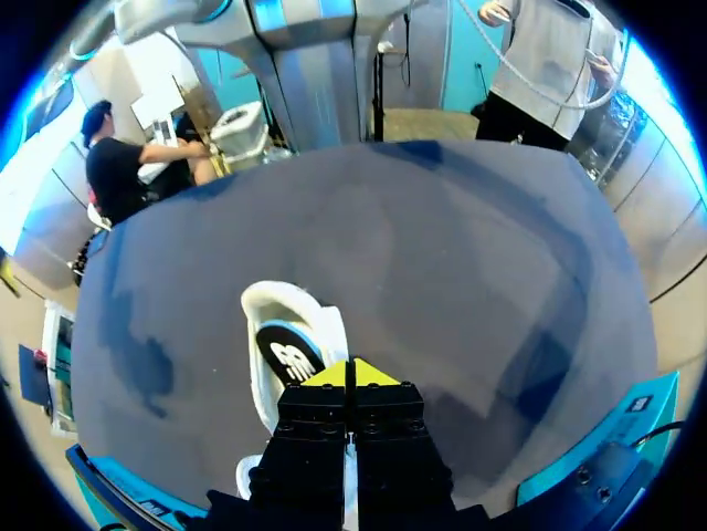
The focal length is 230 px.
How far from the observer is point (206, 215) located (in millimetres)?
385

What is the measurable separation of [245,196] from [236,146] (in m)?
1.303

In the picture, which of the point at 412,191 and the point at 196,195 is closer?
the point at 412,191

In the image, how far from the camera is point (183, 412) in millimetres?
226

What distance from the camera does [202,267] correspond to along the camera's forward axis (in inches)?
13.00

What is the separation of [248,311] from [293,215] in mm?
214

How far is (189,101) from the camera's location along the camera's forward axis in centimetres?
154.8

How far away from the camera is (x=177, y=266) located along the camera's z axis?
33.8cm

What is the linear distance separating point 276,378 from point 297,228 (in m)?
0.223

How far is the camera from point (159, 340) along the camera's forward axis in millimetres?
277

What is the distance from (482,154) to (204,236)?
1.912 ft

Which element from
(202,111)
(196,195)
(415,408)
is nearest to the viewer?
(415,408)

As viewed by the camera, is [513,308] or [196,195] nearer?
[513,308]

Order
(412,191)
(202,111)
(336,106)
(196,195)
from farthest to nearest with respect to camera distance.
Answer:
1. (202,111)
2. (336,106)
3. (196,195)
4. (412,191)

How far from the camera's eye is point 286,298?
18.0 cm

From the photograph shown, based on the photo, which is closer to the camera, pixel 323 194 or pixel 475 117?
pixel 323 194

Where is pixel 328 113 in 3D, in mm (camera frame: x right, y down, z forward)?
(-71, -479, 596)

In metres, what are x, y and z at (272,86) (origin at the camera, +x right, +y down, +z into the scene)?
(-0.250, -0.577, 0.535)

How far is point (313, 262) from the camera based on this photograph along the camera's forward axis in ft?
1.036

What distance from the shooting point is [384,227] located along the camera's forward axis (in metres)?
0.333

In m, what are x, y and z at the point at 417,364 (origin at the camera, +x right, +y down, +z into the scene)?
(0.075, 0.108, 0.246)

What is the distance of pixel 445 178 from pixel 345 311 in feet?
0.955
